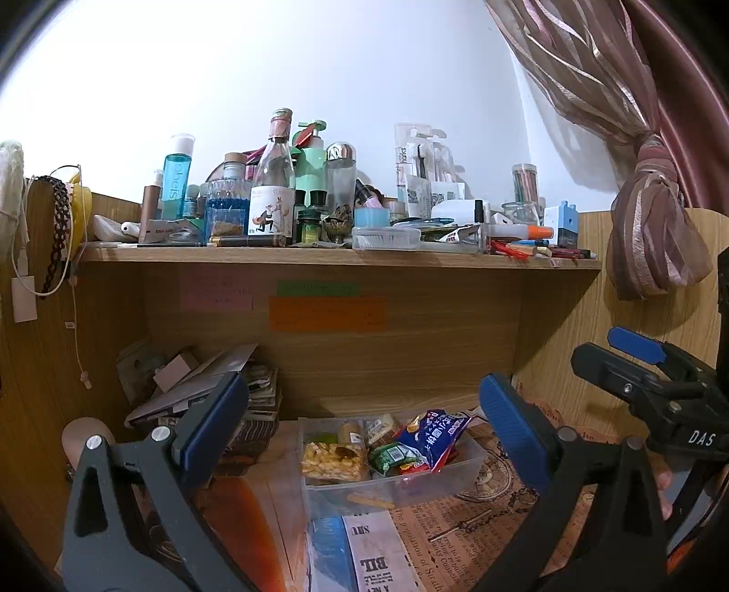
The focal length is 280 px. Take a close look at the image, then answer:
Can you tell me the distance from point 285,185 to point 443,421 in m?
0.348

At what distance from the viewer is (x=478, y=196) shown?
521 millimetres

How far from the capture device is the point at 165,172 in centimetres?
29.1

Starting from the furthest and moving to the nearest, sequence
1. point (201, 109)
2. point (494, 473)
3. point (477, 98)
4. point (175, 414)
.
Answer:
1. point (477, 98)
2. point (201, 109)
3. point (494, 473)
4. point (175, 414)

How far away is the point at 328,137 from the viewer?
1.472ft

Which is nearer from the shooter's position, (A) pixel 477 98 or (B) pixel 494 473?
(B) pixel 494 473

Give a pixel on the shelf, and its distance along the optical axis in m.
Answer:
[319, 255], 0.256 m

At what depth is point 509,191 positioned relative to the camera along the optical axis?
530 millimetres

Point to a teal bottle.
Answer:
(176, 180)

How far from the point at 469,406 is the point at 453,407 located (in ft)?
0.137

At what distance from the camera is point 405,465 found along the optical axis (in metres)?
0.337

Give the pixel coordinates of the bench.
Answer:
(501, 542)

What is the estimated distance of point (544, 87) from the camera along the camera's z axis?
11.26 inches

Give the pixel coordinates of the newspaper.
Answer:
[381,558]

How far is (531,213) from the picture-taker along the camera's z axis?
0.400m

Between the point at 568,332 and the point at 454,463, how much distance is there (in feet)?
1.000

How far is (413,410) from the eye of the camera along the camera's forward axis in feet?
1.791

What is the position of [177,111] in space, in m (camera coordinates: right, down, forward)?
(-0.375, -0.368, 0.375)

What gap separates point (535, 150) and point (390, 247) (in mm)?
542

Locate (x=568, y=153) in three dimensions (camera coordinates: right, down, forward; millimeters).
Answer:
(420, -292, 408)

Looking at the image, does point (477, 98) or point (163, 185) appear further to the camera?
point (477, 98)
